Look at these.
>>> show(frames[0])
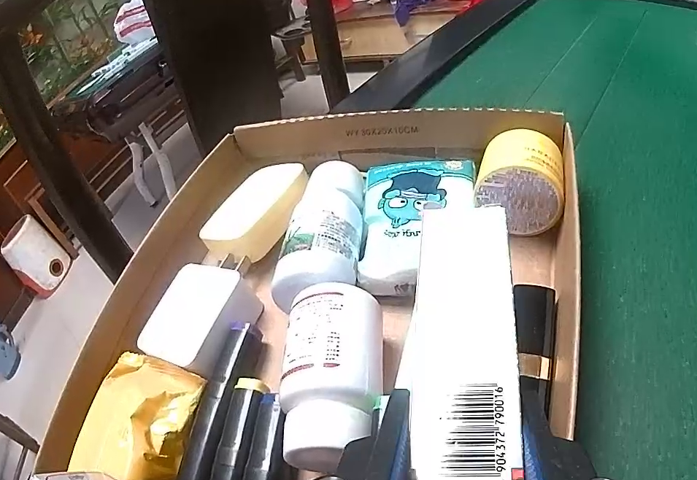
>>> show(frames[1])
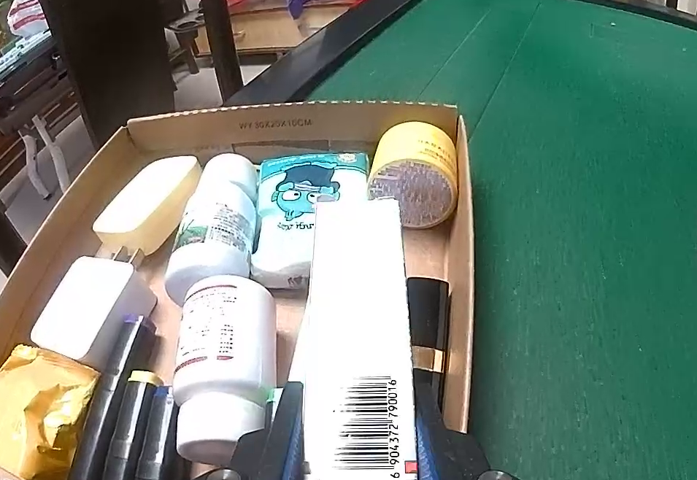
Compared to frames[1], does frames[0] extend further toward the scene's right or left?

left

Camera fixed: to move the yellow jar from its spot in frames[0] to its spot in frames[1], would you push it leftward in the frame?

yes

